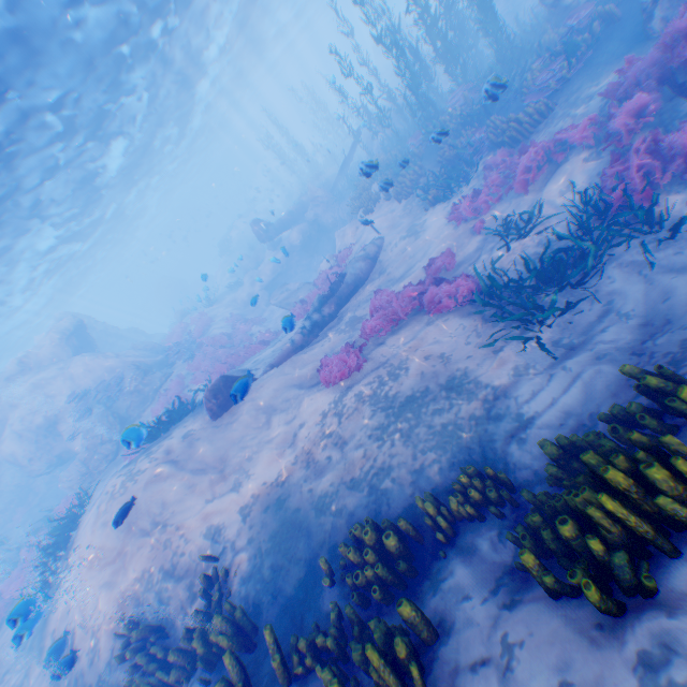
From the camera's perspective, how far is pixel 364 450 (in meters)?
7.25

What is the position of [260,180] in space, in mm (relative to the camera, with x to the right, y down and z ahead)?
(-14350, -28051, 59250)

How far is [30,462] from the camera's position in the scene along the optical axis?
20016 millimetres

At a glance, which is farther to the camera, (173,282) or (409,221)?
(173,282)

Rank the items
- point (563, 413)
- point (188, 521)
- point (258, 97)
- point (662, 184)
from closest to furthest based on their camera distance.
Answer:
point (563, 413), point (662, 184), point (188, 521), point (258, 97)

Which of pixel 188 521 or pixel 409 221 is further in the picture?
pixel 409 221

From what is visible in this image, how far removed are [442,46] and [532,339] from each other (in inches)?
608

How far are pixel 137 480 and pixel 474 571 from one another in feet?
29.4

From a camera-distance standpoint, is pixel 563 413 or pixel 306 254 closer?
pixel 563 413

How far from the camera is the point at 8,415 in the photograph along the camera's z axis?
21.4 metres

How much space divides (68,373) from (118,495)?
16.9m

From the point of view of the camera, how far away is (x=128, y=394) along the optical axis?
63.8 ft

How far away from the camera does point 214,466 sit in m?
9.19

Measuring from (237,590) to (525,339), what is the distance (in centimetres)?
752

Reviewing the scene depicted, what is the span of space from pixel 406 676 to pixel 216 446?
736cm

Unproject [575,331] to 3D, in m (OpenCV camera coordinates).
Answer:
(4.38, -0.23, 6.48)

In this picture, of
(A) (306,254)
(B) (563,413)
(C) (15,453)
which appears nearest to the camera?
(B) (563,413)

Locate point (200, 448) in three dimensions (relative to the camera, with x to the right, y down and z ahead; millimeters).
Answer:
(-4061, 2966, 9734)

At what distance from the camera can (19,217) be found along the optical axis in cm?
1848

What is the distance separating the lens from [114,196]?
99.7ft

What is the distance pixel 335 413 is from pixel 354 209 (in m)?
14.5

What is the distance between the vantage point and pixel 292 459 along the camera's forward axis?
8.14 metres

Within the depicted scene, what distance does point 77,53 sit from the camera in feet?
42.2
